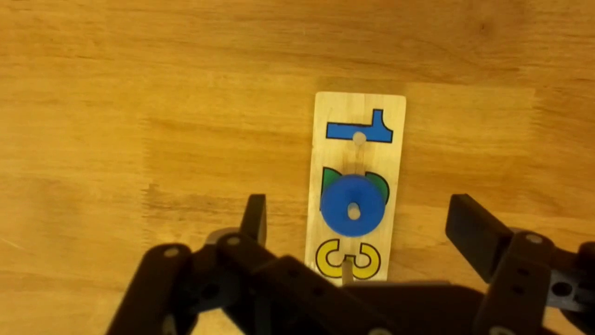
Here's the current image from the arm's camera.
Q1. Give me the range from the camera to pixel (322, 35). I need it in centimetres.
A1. It's about 20.4 cm away.

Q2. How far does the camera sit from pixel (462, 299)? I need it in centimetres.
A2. Looks like 9.0 cm.

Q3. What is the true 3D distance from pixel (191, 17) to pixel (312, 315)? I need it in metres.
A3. Roughly 0.196 m in a straight line.

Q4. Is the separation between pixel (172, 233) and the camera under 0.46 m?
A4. Yes

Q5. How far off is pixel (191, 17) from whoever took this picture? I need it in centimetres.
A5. 21.0 cm, roughly.

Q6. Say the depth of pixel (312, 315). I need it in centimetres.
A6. Estimated at 7.6 cm.

